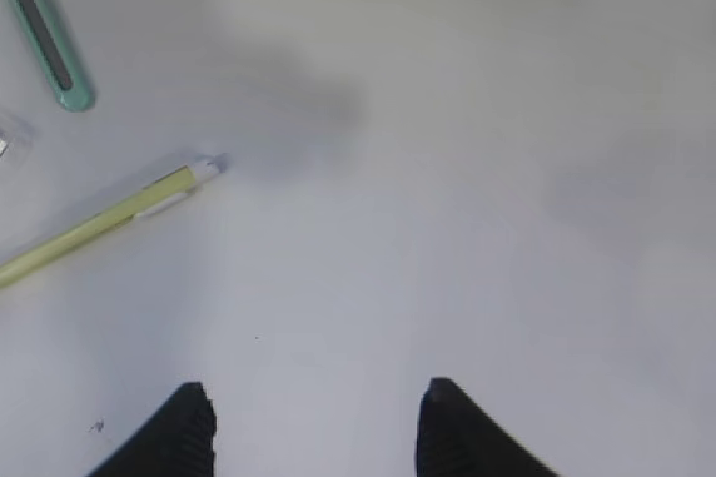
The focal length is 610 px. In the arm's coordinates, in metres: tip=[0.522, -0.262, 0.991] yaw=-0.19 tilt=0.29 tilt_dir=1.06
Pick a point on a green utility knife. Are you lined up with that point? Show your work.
Green utility knife: pixel (38, 16)
Where the gripper would land: (269, 261)
Offset right in the image ≈ -0.106 m
Offset up in the image ≈ 0.118 m
Image right, in the arm's axes = (cos(yaw), sin(yaw)) = (cos(-0.19), sin(-0.19)) = (0.982, -0.189)
Image up, in the arm's axes = (-sin(yaw), cos(yaw)) = (0.189, 0.982)
Move = offset right × image right + offset up × image up = -0.106 × (0.982, -0.189) + 0.118 × (0.189, 0.982) = (-0.082, 0.136) m
Goal = tip + move = (0.522, -0.262) + (-0.082, 0.136) = (0.440, -0.126) m
Length of the move = √((-0.082)² + 0.136²) = 0.159 m
Lined up (within 0.02 m)? 0.159 ≥ 0.02, so no
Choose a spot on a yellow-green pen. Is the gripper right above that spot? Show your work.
Yellow-green pen: pixel (172, 187)
Where the gripper would land: (269, 261)
Offset right in the image ≈ -0.047 m
Offset up in the image ≈ 0.038 m
Image right, in the arm's axes = (cos(yaw), sin(yaw)) = (cos(-0.19), sin(-0.19)) = (0.982, -0.189)
Image up, in the arm's axes = (-sin(yaw), cos(yaw)) = (0.189, 0.982)
Move = offset right × image right + offset up × image up = -0.047 × (0.982, -0.189) + 0.038 × (0.189, 0.982) = (-0.039, 0.046) m
Goal = tip + move = (0.522, -0.262) + (-0.039, 0.046) = (0.483, -0.216) m
Length of the move = √((-0.039)² + 0.046²) = 0.060 m
Lined up (within 0.02 m)? 0.060 ≥ 0.02, so no
